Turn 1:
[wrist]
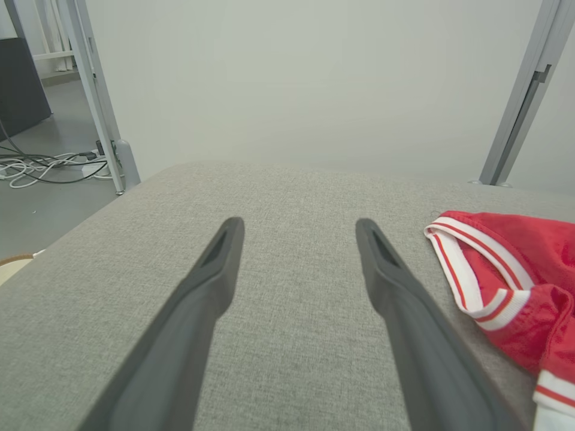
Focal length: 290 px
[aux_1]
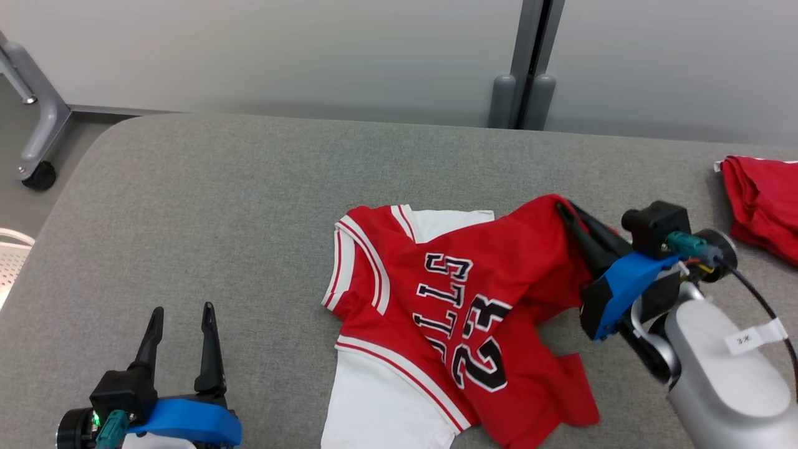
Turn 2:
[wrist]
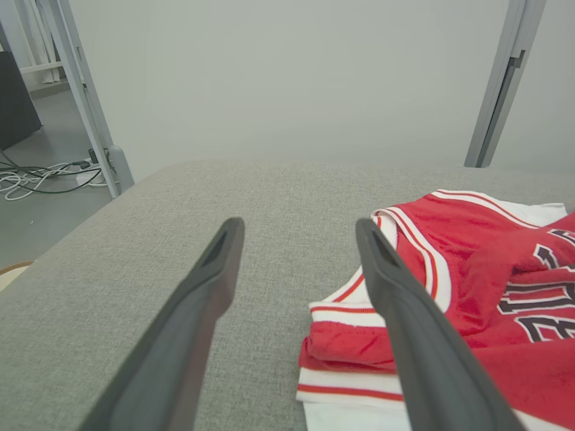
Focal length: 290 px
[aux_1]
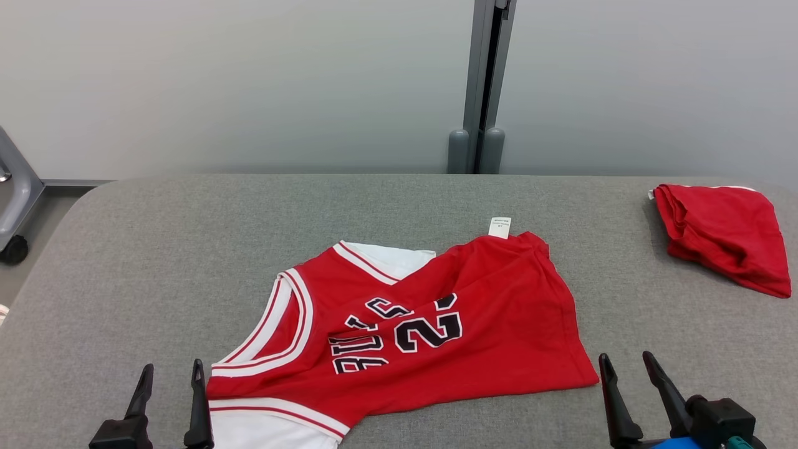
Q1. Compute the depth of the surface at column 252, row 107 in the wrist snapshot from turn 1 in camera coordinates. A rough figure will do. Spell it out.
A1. Six hundred ninety-eight millimetres.

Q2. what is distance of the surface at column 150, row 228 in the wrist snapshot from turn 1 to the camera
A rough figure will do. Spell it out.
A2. Three hundred nine millimetres.

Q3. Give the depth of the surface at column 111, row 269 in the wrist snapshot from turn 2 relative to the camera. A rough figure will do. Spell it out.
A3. Two hundred sixty-nine millimetres.

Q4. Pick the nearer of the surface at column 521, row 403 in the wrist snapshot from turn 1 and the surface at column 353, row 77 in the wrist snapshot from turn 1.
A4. The surface at column 521, row 403 in the wrist snapshot from turn 1.

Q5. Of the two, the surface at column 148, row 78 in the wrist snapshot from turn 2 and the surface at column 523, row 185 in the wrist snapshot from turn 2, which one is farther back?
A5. The surface at column 148, row 78 in the wrist snapshot from turn 2.

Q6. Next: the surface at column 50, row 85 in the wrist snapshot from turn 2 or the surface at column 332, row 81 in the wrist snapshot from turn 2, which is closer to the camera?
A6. The surface at column 332, row 81 in the wrist snapshot from turn 2.

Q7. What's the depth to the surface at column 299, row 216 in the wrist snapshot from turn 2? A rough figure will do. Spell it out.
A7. Three hundred ten millimetres.

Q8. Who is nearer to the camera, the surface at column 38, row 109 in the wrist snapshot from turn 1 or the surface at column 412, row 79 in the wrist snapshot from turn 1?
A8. The surface at column 412, row 79 in the wrist snapshot from turn 1.

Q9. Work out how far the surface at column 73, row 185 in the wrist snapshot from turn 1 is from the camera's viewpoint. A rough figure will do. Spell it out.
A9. One thousand one hundred twenty-seven millimetres.

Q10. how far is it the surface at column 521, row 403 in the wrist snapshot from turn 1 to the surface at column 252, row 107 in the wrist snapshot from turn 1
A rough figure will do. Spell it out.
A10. Six hundred ninety millimetres.

